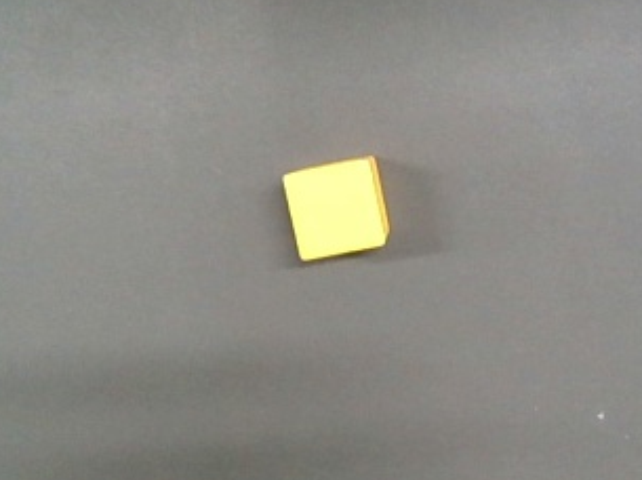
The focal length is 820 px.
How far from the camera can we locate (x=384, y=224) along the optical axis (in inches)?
18.74

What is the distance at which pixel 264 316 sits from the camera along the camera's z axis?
529 mm

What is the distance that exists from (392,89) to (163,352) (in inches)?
8.84

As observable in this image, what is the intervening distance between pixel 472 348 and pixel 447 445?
6.8 cm

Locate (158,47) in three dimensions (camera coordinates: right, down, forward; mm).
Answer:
(-98, -118, 516)

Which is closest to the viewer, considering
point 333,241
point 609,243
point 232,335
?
point 333,241

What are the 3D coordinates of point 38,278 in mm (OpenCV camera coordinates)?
(-181, 26, 545)

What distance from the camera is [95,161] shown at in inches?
20.87

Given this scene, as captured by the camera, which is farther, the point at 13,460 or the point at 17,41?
the point at 13,460

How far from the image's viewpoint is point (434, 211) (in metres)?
0.51

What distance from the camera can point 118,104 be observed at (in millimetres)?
524

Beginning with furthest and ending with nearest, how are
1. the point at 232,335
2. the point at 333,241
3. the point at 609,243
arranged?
the point at 232,335
the point at 609,243
the point at 333,241

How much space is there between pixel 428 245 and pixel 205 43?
185 mm

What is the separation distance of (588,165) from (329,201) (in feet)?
0.54

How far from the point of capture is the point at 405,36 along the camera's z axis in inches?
19.55

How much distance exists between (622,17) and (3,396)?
1.526 feet

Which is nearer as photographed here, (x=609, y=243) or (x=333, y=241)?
(x=333, y=241)

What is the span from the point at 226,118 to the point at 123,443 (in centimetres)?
22.6

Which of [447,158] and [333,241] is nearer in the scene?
[333,241]

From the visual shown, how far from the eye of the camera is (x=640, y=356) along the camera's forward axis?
0.50 metres

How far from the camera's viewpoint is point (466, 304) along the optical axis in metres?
0.51

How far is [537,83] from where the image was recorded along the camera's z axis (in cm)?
49.0

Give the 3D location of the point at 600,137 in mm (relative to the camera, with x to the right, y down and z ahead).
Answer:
(172, -63, 489)
